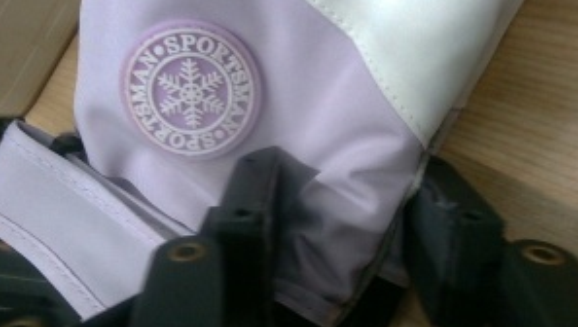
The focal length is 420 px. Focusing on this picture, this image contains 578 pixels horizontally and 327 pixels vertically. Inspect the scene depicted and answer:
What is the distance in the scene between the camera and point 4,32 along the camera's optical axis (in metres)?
0.25

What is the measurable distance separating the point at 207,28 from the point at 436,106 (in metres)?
0.05

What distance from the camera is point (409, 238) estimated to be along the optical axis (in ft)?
0.29

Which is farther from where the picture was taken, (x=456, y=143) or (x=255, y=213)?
(x=456, y=143)

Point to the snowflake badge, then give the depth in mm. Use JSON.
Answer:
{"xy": [189, 92], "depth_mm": 99}

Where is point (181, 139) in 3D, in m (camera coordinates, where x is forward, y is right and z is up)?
(0.104, -0.026, 0.006)

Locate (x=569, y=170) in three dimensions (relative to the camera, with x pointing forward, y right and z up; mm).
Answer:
(94, 64, -2)

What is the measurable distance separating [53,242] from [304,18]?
0.266 ft

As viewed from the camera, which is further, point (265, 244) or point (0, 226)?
point (0, 226)

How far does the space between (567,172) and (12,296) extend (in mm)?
131

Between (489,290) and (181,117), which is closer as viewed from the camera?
(489,290)

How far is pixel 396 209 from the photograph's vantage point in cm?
9.0

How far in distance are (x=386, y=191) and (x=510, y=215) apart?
34 mm

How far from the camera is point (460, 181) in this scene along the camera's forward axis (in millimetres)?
84

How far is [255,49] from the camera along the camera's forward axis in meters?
0.10

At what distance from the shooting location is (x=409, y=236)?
90 mm

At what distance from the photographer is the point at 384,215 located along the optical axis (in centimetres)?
8.8

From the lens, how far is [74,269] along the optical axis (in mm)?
99
